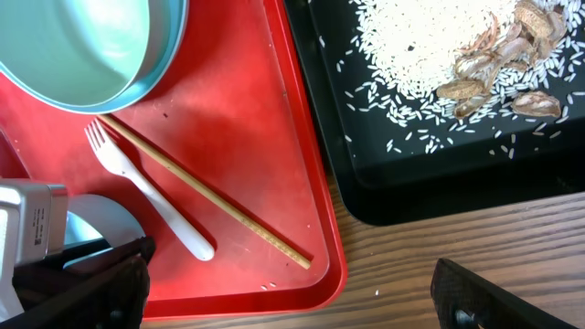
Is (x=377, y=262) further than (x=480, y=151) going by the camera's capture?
Yes

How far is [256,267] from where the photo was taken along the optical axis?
0.898 ft

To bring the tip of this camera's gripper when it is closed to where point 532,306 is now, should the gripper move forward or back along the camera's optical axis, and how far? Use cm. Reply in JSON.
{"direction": "back", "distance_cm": 3.1}

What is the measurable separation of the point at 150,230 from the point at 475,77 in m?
0.293

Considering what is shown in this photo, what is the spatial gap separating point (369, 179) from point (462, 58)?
0.100 meters

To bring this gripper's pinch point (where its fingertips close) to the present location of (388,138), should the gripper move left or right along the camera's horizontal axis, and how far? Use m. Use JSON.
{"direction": "right", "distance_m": 0.070}

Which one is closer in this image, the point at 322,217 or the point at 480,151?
the point at 480,151

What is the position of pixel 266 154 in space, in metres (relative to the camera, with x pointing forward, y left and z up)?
(0.233, 0.018, 0.007)

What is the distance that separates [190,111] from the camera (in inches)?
9.14

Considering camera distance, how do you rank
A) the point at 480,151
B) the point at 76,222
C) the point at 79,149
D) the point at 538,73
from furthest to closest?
the point at 79,149 → the point at 76,222 → the point at 480,151 → the point at 538,73

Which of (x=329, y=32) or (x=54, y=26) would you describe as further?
(x=54, y=26)

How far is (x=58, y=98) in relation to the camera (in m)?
0.198

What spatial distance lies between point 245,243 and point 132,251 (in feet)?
0.298

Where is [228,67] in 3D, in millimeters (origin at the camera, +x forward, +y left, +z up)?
(214, 44, 70)

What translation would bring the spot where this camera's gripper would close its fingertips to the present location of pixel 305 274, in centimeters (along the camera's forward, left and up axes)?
(17.2, -1.5, -6.5)

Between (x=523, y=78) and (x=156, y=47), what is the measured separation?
0.229 metres

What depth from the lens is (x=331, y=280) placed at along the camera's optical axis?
0.257 meters

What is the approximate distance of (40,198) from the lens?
161 mm

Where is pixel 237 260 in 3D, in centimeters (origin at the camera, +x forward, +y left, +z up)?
(27.5, 4.9, -9.0)

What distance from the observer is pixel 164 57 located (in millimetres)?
197

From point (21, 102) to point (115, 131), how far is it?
9.4 centimetres

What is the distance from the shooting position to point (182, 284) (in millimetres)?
300

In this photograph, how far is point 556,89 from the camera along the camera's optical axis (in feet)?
0.595

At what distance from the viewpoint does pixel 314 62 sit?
7.66 inches

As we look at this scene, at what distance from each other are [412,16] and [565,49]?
0.297 ft

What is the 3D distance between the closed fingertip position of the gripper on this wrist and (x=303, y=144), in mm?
135

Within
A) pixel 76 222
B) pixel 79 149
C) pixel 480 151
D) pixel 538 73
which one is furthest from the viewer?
pixel 79 149
